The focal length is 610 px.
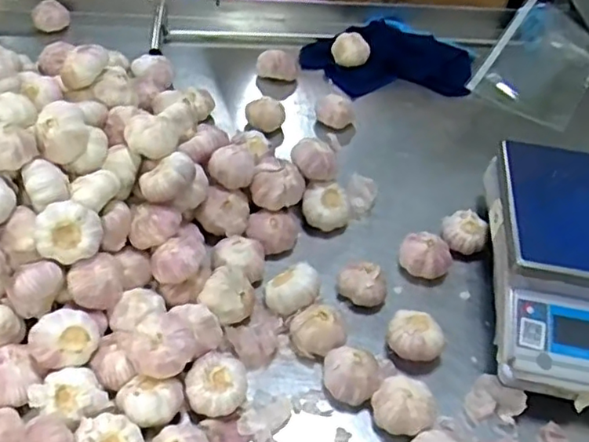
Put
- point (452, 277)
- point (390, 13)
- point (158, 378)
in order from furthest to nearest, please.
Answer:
point (390, 13)
point (452, 277)
point (158, 378)

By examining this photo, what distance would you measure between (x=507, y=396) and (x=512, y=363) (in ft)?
0.140

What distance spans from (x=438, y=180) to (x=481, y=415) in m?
0.363

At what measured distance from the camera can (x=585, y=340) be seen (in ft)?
2.014

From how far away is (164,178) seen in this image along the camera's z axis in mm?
648

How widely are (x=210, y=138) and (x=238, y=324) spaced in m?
0.235

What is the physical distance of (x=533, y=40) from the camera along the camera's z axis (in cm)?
116.7

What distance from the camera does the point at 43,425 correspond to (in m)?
0.516

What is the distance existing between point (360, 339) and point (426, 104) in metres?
0.481

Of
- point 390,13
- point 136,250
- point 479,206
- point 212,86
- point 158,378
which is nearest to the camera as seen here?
point 158,378

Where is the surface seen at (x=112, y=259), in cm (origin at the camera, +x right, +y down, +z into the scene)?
(-18.9, 4.0, 63.4)

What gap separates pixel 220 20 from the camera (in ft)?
3.837

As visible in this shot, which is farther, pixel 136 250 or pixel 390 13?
pixel 390 13

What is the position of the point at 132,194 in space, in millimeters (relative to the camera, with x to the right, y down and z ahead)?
(-191, -31, 720)

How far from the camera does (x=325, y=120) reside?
0.916 meters

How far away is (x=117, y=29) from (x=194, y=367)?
26.11 inches

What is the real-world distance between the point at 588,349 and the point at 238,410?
350 mm

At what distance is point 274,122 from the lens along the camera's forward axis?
0.888m

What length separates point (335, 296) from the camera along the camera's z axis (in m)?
0.712

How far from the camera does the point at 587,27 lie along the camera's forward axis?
115.2cm

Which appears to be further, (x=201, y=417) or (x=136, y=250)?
(x=136, y=250)

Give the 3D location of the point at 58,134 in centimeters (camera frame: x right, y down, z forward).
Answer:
(-24.1, -8.8, 62.4)

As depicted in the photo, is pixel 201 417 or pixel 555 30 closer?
pixel 201 417
